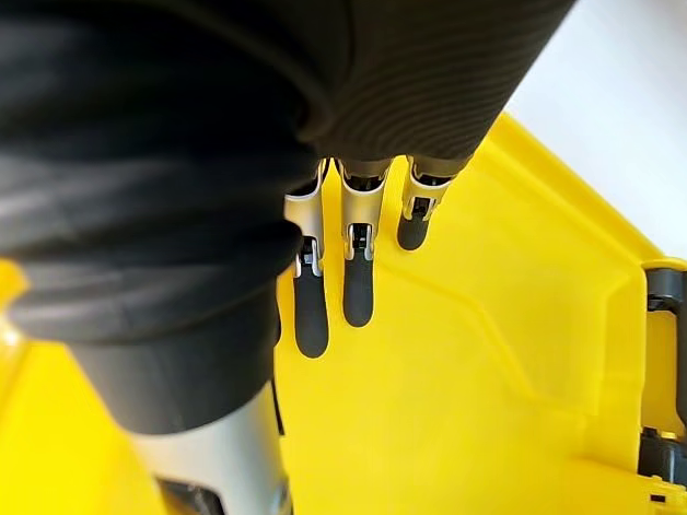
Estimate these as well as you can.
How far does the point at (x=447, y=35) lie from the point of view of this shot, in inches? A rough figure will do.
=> approximately 2 in
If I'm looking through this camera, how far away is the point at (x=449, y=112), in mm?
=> approximately 71 mm
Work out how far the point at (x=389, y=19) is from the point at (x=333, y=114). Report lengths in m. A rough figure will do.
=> approximately 0.02 m
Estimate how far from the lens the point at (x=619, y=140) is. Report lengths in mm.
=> approximately 339 mm
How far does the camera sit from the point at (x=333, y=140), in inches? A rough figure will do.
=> approximately 3 in
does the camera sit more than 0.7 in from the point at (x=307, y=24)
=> yep
